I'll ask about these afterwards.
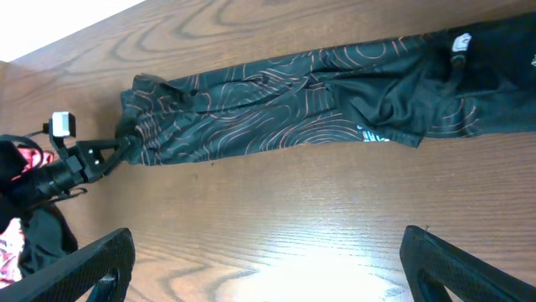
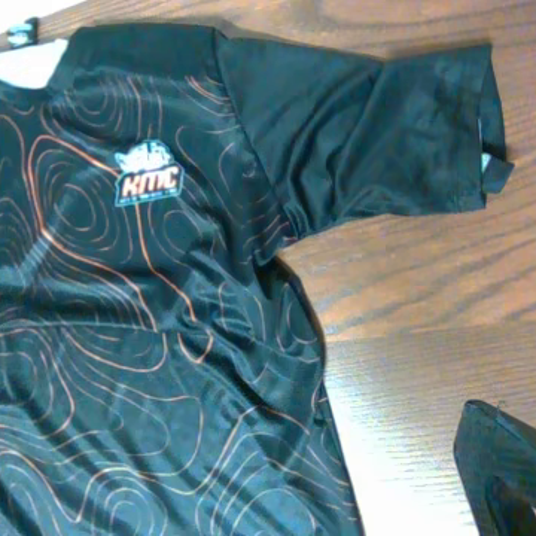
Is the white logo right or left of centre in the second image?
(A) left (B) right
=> (A)
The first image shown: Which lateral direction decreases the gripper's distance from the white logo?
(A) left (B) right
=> (B)
